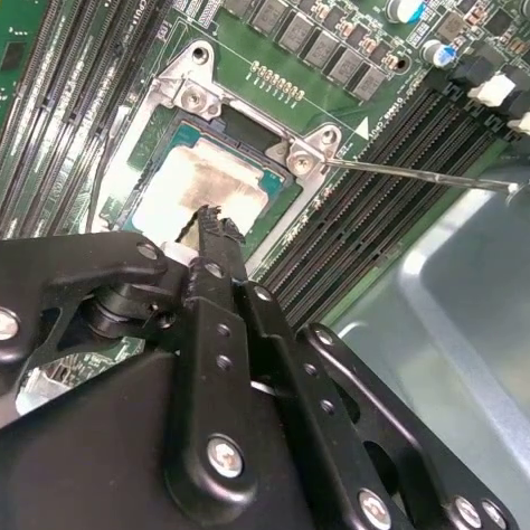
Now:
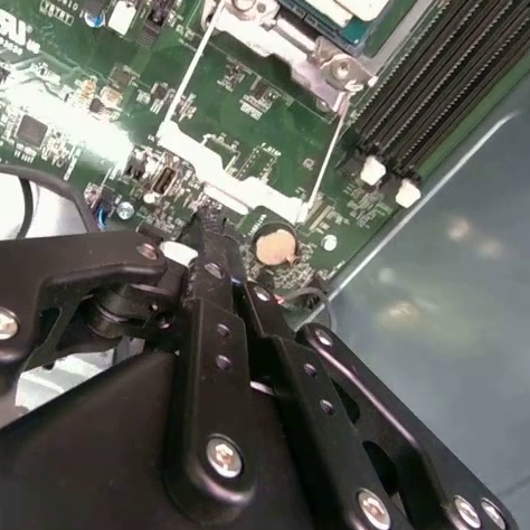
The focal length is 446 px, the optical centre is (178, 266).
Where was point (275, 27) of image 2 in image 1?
hidden
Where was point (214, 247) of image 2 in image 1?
on the gripper
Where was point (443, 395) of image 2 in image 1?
out of view
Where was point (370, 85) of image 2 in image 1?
hidden
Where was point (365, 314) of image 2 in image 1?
hidden
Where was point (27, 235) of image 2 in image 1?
out of view
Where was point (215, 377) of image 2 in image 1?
on the gripper
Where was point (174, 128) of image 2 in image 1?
[43, 375]
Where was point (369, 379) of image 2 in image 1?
on the gripper
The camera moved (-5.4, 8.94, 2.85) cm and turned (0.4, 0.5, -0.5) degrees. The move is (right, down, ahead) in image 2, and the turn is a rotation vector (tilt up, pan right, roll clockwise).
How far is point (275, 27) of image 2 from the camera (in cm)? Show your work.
In image 1: hidden, so can't triangulate
Depth by eye ≈ 16.1 cm
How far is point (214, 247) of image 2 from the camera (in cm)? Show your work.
In image 1: it moves with the camera, so can't triangulate
Depth by eye ≈ 14.5 cm
